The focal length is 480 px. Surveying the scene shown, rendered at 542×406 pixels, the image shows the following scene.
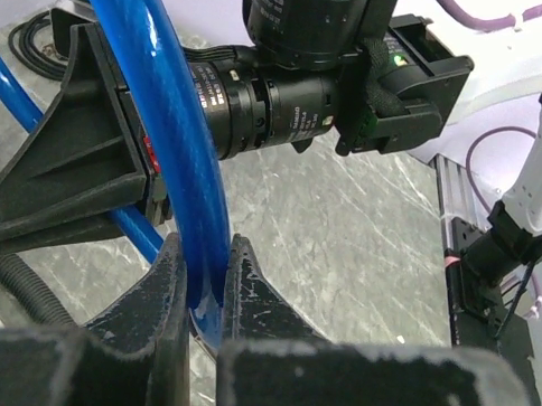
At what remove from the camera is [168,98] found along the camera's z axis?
92 millimetres

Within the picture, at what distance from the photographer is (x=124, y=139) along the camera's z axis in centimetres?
21.5

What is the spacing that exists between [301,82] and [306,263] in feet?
1.15

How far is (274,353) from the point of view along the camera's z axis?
3.4cm

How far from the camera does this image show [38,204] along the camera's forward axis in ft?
0.68

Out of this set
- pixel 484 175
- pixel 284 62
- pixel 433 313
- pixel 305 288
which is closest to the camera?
pixel 284 62

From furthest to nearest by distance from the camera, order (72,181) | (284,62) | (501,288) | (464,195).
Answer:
(464,195)
(501,288)
(284,62)
(72,181)

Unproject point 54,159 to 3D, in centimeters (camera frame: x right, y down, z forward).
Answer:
(-10.1, -2.0, 21.7)

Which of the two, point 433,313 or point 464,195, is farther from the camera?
point 464,195

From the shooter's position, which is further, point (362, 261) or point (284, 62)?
point (362, 261)

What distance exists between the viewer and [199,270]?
0.11 meters

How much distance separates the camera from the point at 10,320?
37.8 centimetres

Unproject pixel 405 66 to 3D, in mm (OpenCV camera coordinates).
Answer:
(80, -81, 290)

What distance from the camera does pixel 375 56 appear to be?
266mm

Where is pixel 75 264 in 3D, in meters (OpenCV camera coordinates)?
(-0.184, 0.058, 0.443)

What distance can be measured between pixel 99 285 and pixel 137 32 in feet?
1.30

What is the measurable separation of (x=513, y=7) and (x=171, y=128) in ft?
2.79

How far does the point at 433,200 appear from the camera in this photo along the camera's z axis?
2.752 ft

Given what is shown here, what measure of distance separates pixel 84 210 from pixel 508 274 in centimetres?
69.7

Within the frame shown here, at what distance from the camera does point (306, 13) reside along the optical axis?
227 millimetres
